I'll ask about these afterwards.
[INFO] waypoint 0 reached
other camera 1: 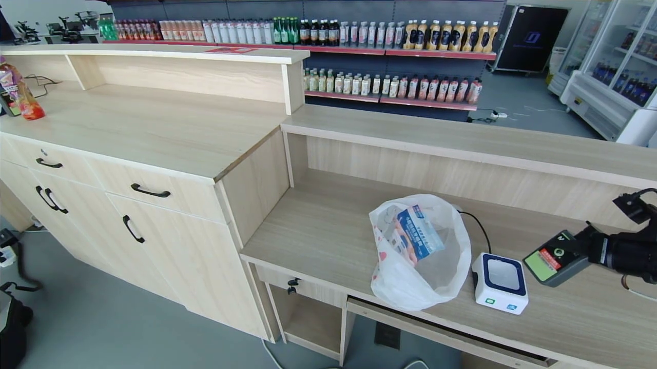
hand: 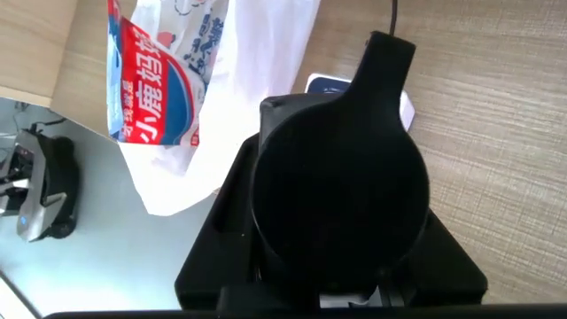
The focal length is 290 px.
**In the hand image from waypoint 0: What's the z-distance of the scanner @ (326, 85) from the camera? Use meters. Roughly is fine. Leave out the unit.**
0.29

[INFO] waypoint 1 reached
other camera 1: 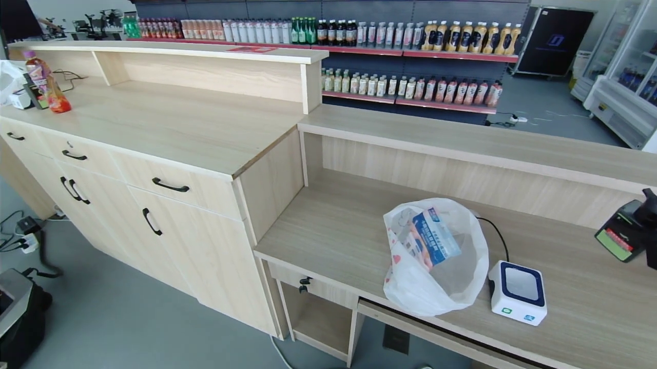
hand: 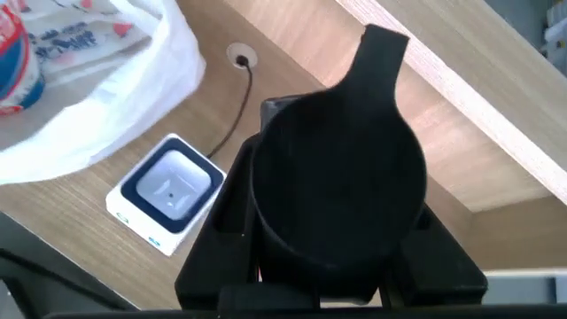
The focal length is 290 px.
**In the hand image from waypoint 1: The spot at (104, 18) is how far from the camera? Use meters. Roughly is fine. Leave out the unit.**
0.42

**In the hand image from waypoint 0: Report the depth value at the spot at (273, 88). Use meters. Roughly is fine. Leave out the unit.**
0.32

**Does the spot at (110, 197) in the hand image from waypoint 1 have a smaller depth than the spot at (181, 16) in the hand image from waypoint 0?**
Yes.

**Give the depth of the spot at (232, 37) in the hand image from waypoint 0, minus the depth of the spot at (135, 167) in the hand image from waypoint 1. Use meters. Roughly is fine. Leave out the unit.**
-0.07

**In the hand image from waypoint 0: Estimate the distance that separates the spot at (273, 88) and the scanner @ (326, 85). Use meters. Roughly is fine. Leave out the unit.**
0.06

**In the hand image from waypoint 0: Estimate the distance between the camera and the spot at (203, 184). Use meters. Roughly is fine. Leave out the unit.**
0.32

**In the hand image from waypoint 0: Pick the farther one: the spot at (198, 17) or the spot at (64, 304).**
spot at (64, 304)

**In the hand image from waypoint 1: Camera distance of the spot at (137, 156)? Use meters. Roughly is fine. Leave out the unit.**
0.38

